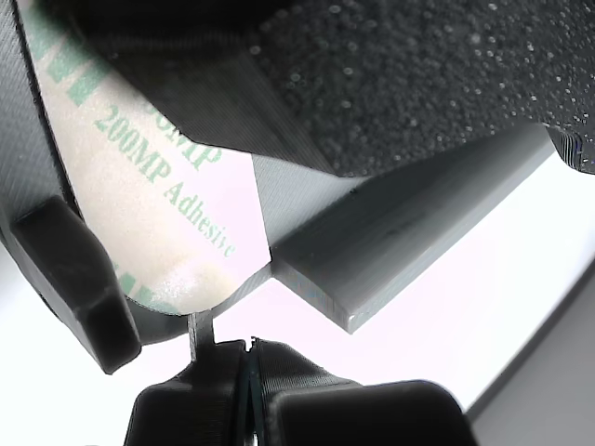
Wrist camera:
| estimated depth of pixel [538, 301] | 22.3 inches. |
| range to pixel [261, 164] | 4.3 inches. |
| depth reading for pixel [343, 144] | 2.6 inches. |
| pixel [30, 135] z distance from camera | 2.9 inches. |
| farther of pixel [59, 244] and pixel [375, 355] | Pixel [375, 355]. |
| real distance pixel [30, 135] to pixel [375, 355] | 10.8 inches. |
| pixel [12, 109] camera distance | 2.7 inches. |
